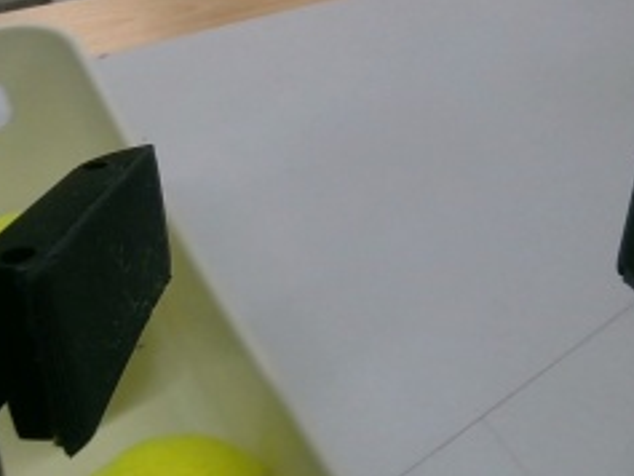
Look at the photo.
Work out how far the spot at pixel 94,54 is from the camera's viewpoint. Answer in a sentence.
From the viewpoint of this photo, the spot at pixel 94,54 is 405mm away.
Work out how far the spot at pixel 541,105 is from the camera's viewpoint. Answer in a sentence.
From the viewpoint of this photo, the spot at pixel 541,105 is 382mm away.
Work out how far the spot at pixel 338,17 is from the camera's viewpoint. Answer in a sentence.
From the viewpoint of this photo, the spot at pixel 338,17 is 423mm away.
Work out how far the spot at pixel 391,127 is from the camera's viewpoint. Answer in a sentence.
From the viewpoint of this photo, the spot at pixel 391,127 is 352mm away.
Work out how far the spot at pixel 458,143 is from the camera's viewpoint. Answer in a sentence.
From the viewpoint of this photo, the spot at pixel 458,143 is 349mm away.
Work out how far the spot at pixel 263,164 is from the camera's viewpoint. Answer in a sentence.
From the viewpoint of this photo, the spot at pixel 263,164 is 323mm away.
